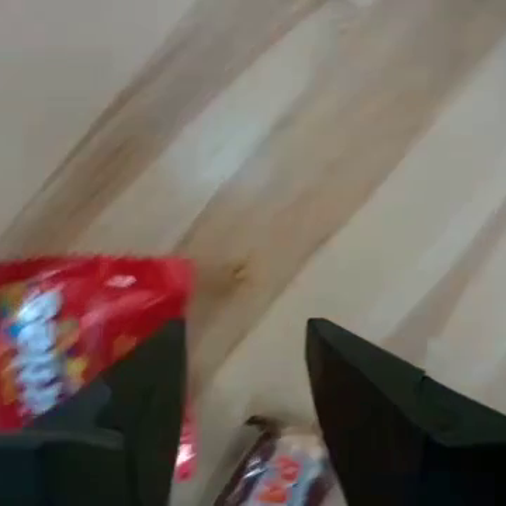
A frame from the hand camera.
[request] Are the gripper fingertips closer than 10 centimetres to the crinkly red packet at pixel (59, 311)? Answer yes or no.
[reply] Yes.
